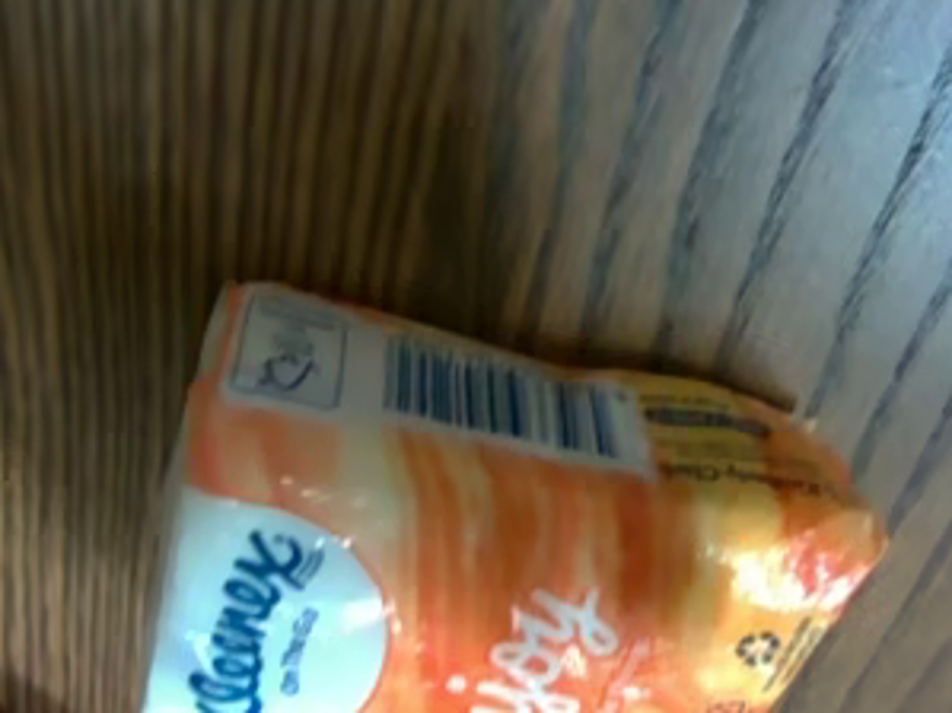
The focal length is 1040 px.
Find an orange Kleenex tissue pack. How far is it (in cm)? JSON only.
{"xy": [520, 561], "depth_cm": 10.5}
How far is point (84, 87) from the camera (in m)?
0.106
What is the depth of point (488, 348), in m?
0.121
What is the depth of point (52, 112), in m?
0.107
